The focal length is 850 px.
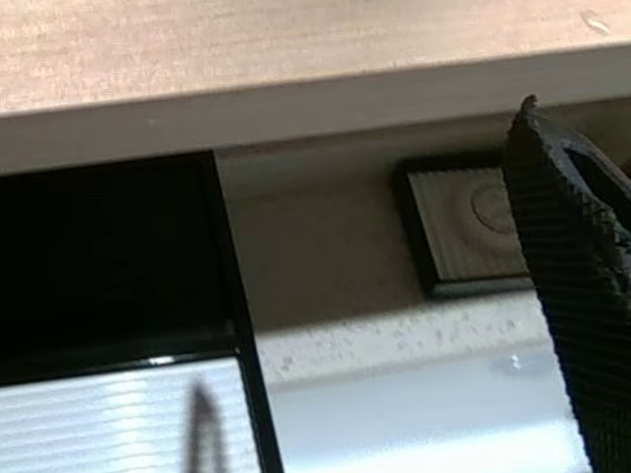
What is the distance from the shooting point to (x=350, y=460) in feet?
1.799

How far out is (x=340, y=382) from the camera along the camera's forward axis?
0.455 meters

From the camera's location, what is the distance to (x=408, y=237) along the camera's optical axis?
493 millimetres

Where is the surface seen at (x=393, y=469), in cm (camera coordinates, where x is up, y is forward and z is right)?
(-14.8, 56.8, 4.6)

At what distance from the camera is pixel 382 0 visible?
176mm

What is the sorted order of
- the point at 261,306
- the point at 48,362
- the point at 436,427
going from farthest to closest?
the point at 436,427 > the point at 261,306 > the point at 48,362

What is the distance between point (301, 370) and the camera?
447 mm

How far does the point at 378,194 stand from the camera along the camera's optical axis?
0.505m

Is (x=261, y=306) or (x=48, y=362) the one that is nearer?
(x=48, y=362)

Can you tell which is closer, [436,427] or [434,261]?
[434,261]

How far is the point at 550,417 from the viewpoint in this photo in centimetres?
59.8

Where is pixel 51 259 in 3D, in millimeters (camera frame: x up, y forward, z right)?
(-11, 375, -121)

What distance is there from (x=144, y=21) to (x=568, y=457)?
527 millimetres

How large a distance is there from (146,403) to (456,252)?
8.04 inches

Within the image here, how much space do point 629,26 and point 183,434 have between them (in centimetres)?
23.5

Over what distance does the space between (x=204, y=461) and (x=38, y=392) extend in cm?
7.3

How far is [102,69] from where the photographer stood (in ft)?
0.500

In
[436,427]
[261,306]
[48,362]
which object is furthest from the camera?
[436,427]

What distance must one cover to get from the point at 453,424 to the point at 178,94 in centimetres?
44.0

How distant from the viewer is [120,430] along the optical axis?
13.48 inches

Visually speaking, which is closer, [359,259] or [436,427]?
[359,259]

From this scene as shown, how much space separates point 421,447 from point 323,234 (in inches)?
6.69

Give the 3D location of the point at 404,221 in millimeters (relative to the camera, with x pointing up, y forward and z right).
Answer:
(9, 499, 48)
